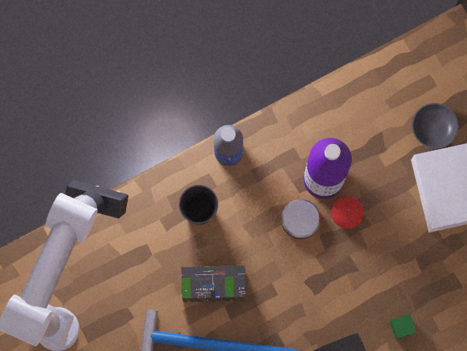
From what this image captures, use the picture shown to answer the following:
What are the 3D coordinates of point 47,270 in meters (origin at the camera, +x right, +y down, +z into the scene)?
(-0.349, 0.177, 2.725)

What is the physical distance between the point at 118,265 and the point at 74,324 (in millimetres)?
161

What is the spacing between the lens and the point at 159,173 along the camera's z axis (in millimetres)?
3209

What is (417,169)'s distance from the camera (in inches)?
124.40

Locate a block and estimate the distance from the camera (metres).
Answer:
(403, 326), 3.106 metres

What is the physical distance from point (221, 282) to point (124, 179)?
111.0 cm

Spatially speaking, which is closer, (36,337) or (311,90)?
(36,337)

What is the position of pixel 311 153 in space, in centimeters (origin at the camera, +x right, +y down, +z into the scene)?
(16.0, -4.5, 297.1)

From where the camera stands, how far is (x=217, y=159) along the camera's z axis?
3191 millimetres

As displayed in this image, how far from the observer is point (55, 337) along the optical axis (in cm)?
296.7

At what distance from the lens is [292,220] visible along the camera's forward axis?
3154 mm

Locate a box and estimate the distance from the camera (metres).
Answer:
(213,284), 3.085 metres

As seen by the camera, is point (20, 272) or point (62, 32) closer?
point (20, 272)

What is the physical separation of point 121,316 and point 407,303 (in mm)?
620

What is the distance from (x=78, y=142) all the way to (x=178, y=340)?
1175 millimetres

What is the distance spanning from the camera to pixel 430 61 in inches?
128.11

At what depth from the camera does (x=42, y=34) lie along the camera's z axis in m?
4.214

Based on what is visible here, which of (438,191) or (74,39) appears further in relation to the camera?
(74,39)

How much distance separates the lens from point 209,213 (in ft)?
10.461
